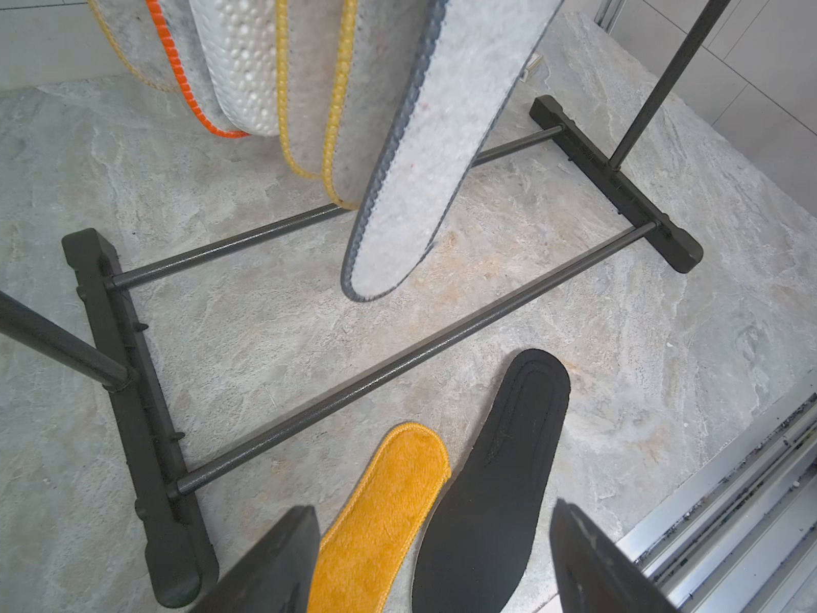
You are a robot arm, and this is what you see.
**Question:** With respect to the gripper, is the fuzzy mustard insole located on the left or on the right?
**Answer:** Left

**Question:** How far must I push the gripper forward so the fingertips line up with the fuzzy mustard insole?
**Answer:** 9.5 cm

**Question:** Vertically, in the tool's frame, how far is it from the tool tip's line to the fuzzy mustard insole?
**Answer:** Down: 16.2 cm

